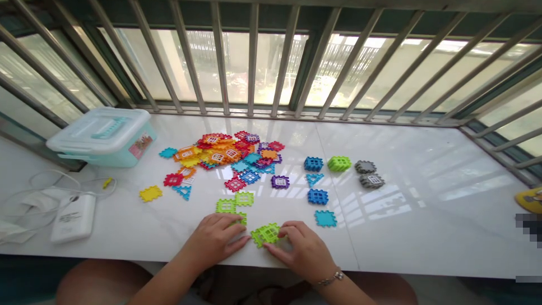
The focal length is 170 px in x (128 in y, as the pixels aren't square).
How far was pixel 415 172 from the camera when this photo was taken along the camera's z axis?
1086 mm

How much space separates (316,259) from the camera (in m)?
0.304

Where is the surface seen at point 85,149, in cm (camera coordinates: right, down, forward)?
(-45.0, -0.9, 37.7)

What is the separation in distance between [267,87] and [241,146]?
23.527 feet

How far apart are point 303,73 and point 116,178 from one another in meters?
0.759

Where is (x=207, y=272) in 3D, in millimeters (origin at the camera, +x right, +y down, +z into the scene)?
(-291, 731, 685)

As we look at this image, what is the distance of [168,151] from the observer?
0.553 metres

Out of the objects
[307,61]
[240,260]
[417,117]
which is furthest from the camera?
[417,117]

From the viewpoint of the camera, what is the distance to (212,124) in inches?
30.63

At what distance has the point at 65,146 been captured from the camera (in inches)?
14.74

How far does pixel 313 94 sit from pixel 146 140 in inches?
161.53

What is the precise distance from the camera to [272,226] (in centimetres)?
39.4

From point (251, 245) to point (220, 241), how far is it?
94mm

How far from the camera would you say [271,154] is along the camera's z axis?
22.65 inches

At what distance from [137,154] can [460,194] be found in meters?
1.508

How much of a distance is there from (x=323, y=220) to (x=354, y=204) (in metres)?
0.869

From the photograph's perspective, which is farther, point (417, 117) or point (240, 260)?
point (417, 117)

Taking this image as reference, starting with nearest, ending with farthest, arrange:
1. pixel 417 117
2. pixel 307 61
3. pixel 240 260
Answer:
pixel 240 260, pixel 307 61, pixel 417 117

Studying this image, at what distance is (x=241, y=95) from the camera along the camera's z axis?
4.121 m

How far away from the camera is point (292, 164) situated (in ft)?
3.838

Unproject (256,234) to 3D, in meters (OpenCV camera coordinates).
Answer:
(-0.034, 0.256, 0.381)
